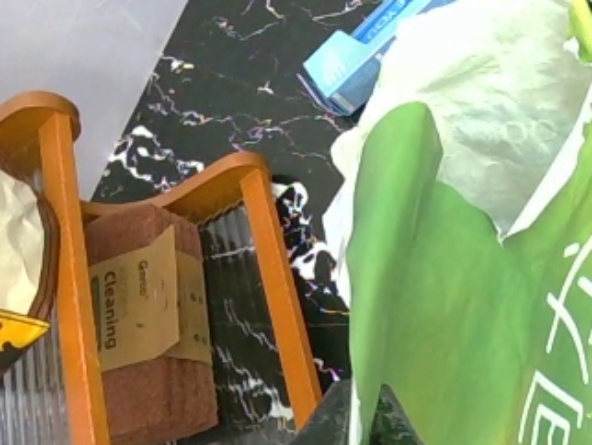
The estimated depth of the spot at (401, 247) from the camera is 6 in.
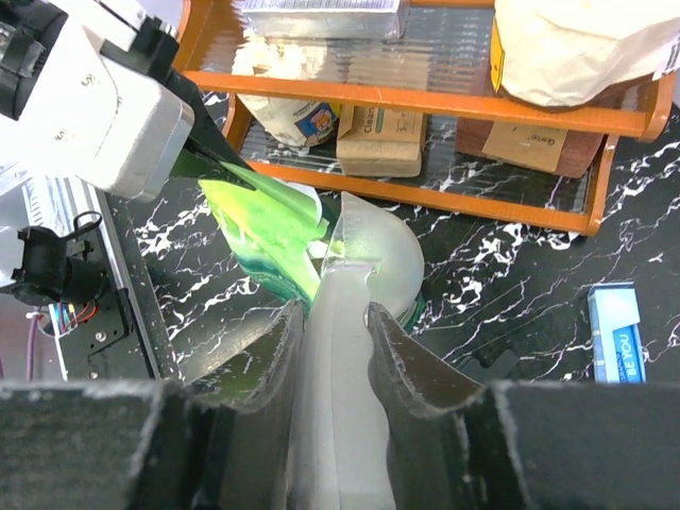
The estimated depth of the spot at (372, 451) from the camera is 4 in.
